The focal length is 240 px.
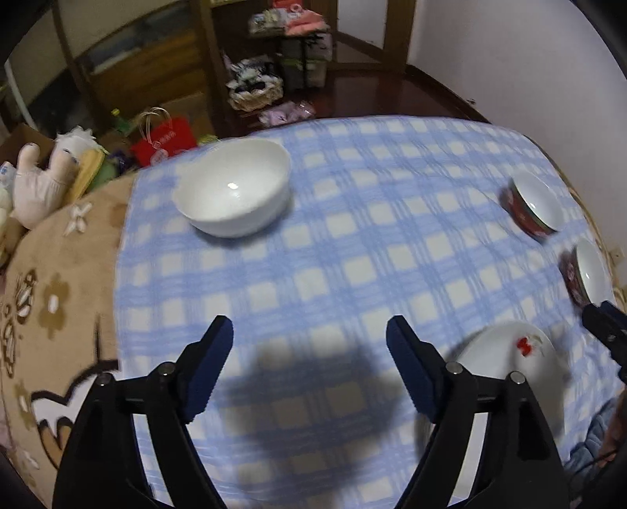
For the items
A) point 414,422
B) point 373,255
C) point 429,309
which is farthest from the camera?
point 373,255

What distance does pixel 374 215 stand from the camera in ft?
0.86

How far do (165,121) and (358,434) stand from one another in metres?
1.02

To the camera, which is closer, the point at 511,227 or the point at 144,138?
the point at 511,227

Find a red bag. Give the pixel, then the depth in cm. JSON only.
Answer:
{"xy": [165, 141], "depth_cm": 67.2}

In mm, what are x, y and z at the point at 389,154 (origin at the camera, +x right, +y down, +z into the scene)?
(115, -147, 317)

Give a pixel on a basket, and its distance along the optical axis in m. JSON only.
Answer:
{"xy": [255, 92], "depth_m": 0.900}

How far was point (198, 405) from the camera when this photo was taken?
6.6cm

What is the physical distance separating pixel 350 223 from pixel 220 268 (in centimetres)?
15.0

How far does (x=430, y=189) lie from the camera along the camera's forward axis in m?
0.28

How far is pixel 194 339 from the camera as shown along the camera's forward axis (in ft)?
0.68

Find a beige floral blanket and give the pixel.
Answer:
(51,294)

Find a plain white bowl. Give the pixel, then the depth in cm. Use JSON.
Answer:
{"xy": [235, 188], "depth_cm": 29.1}

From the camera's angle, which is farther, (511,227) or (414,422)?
(511,227)

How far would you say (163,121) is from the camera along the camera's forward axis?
67.7 cm

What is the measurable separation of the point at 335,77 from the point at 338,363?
74.44 inches

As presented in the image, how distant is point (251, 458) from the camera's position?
0.15 m

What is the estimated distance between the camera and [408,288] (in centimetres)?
22.5

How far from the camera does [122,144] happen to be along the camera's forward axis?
637 mm

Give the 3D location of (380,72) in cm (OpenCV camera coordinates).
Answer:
(59.0, -154.3, 153.8)

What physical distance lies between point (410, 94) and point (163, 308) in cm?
189.5
